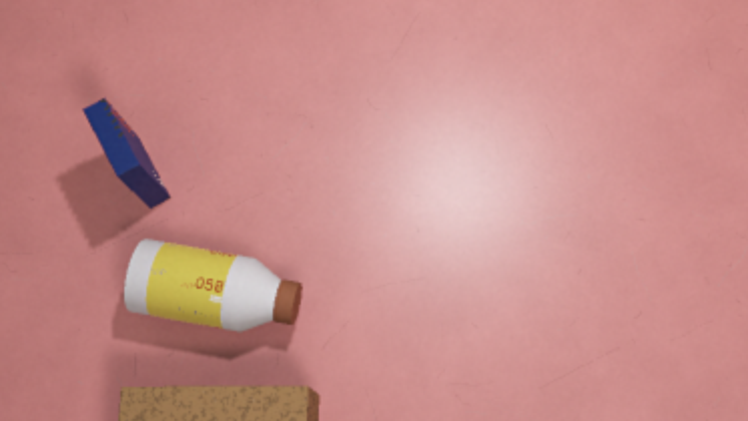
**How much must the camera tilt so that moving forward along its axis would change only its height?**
Approximately 15°

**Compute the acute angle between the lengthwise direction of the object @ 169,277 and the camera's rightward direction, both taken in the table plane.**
Approximately 11°

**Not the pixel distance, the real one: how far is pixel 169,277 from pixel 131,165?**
Approximately 8.0 centimeters

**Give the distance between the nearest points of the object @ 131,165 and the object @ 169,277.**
Approximately 3.0 centimeters

